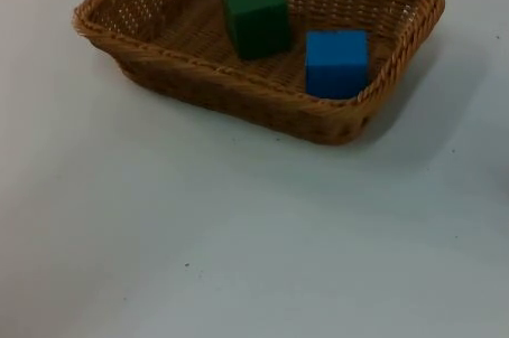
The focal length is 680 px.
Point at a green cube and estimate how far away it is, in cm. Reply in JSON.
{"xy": [255, 3], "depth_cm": 60.6}
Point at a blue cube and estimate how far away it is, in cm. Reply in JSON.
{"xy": [336, 54], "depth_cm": 54.8}
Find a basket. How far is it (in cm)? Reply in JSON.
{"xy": [155, 16], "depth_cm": 67.5}
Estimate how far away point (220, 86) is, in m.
0.548
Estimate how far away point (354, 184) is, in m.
0.540
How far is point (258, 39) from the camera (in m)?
0.625
